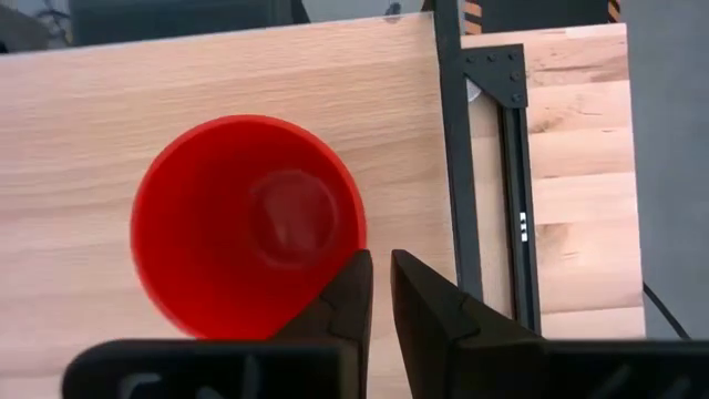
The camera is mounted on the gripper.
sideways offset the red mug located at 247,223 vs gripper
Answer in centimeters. left 6.9cm
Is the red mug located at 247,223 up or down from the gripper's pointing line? down
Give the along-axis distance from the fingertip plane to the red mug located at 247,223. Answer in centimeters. 8.9cm
